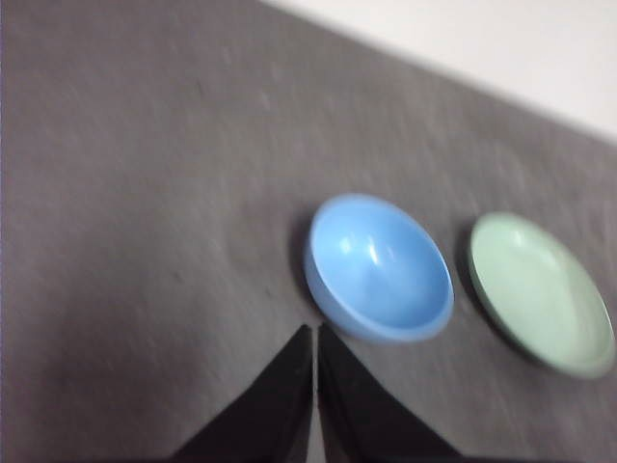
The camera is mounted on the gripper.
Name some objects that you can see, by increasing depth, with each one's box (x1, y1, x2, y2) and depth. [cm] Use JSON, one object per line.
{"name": "blue bowl", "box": [305, 195, 454, 341], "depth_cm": 41.0}
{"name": "green plate", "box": [469, 213, 615, 378], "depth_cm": 52.1}

